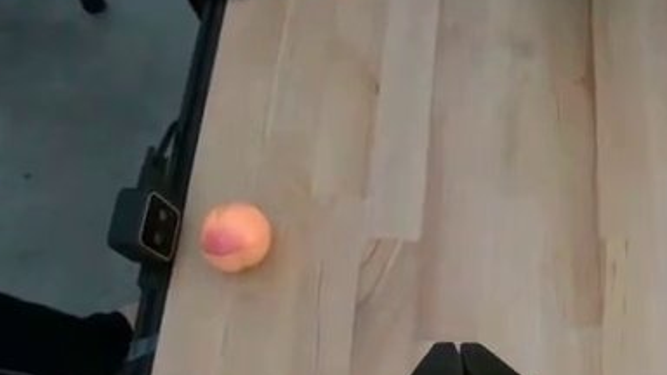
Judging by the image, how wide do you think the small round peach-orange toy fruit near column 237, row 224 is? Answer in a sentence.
Width-wise, the small round peach-orange toy fruit near column 237, row 224 comes in at 4.9 cm.
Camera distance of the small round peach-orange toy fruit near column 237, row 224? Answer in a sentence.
The z-distance from the camera to the small round peach-orange toy fruit near column 237, row 224 is 40.9 cm.
